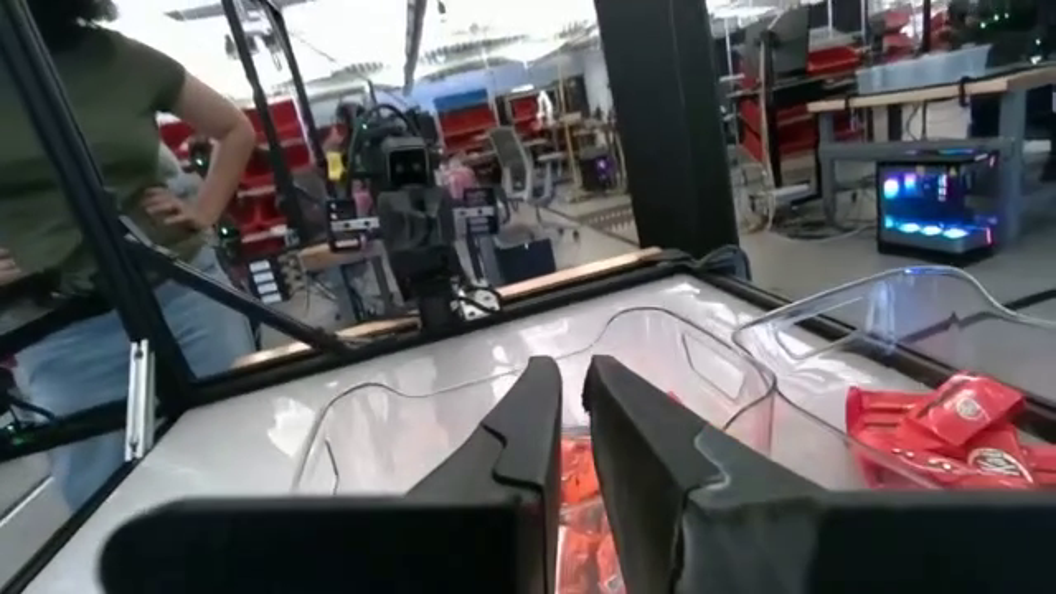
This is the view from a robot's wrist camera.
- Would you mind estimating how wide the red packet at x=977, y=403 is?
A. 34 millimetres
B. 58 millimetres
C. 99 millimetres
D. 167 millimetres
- A. 34 millimetres
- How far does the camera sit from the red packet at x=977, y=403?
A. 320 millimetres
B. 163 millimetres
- A. 320 millimetres
